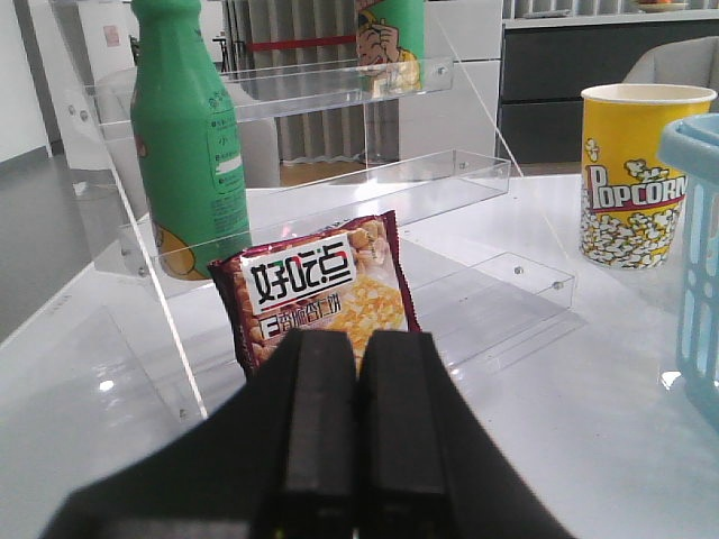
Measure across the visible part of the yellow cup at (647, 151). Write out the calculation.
Real span ≈ 19.2 cm
Endpoints: (646, 267), (649, 85)
Span in the image = √((649 - 646)² + (267 - 85)²) = 182 px
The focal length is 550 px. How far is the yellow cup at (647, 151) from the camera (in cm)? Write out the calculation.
Distance from the camera = focal length × real span / span in the image = 550 × 19.2 / 182 = 58.0 cm
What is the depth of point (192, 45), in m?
0.34
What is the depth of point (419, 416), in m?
0.09
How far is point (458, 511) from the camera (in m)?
0.07
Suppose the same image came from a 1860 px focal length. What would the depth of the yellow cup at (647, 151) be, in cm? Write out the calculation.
Distance from the camera = focal length × real span / span in the image = 1860 × 19.2 / 182 = 196.2 cm
